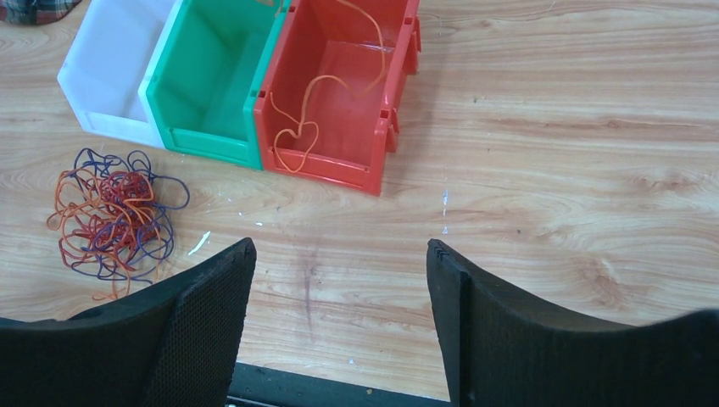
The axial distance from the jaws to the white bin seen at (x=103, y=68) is 30.7cm.
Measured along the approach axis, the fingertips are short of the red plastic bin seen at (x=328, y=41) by 32.1cm.
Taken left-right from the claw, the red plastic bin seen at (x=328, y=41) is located 2.6cm left.
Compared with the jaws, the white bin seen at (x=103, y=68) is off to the left.
